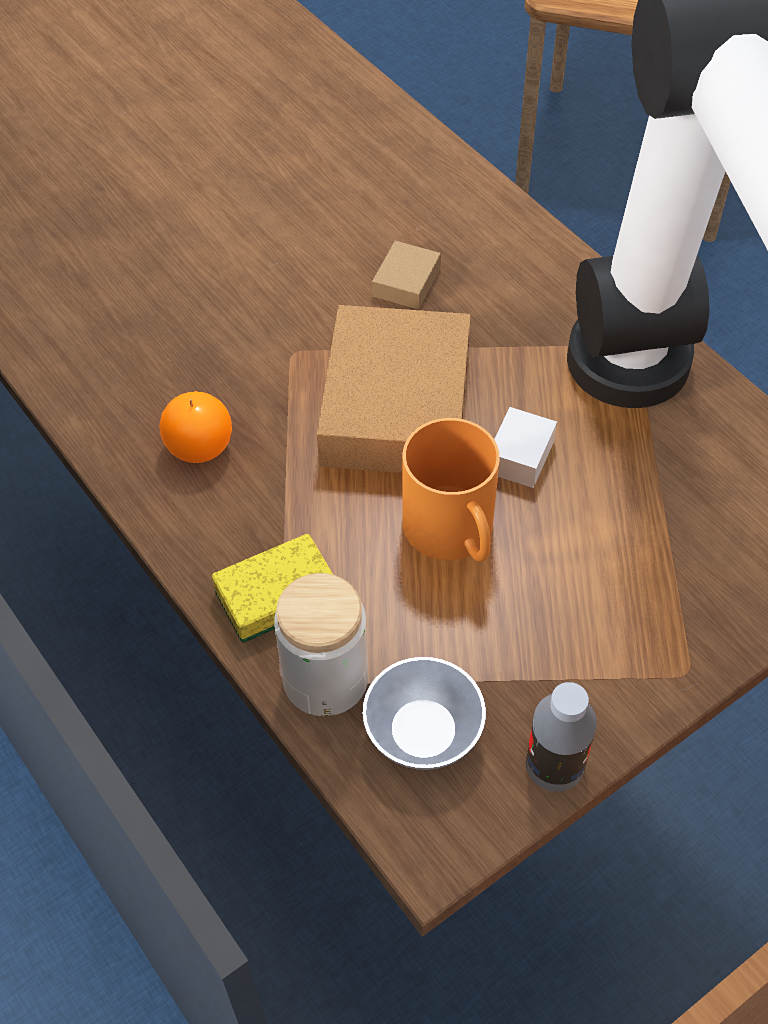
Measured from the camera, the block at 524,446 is 4 ft away.
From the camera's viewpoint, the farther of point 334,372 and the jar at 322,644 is point 334,372.
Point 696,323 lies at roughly 4 ft from the camera.
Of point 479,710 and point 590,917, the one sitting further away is point 590,917.
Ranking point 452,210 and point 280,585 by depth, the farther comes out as point 452,210.
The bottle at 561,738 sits 4 ft from the camera.
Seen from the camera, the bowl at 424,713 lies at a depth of 4 ft.
